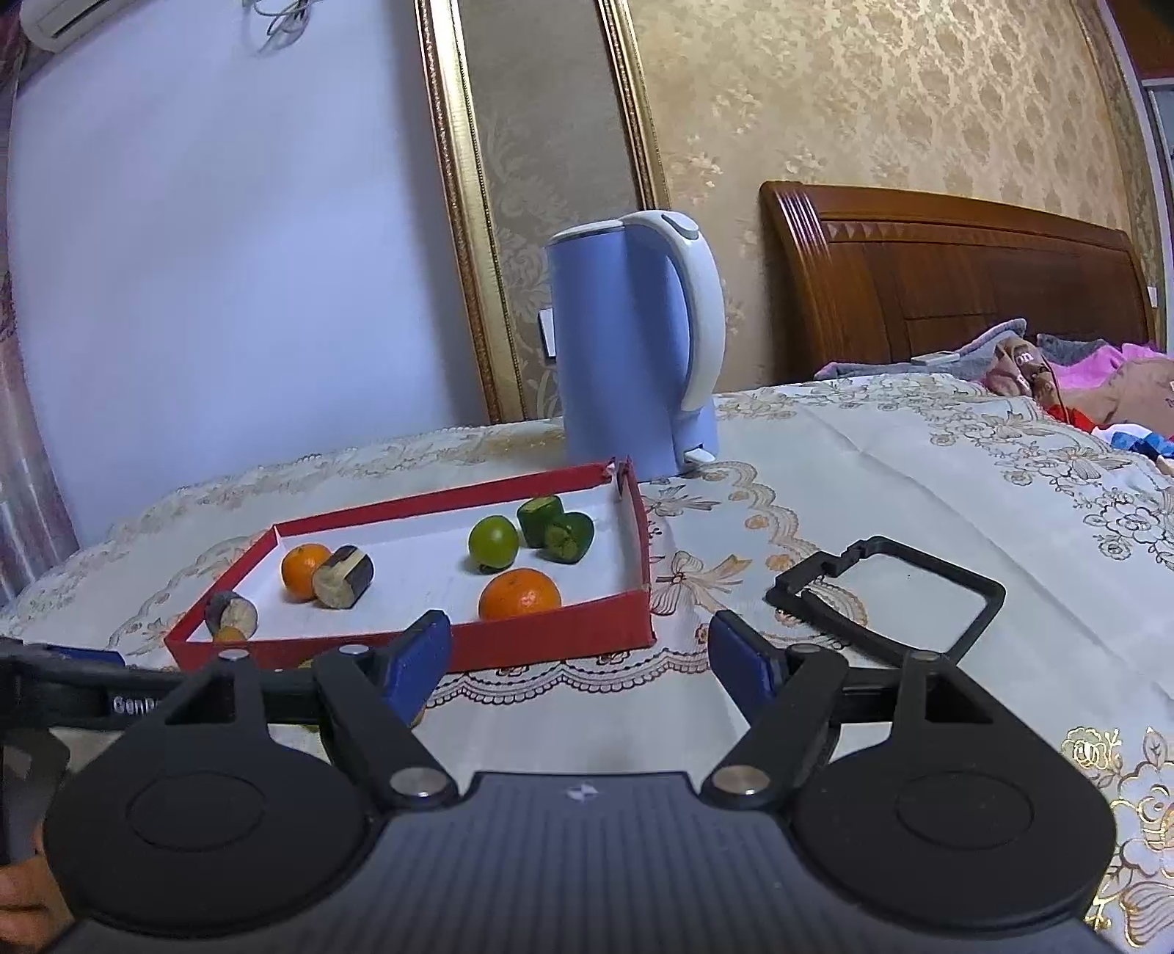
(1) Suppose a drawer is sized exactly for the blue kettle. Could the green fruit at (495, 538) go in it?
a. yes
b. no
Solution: a
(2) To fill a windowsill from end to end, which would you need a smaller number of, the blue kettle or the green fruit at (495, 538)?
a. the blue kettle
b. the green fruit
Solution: a
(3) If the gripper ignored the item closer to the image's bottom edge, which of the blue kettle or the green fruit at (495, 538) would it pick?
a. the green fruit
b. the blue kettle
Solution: b
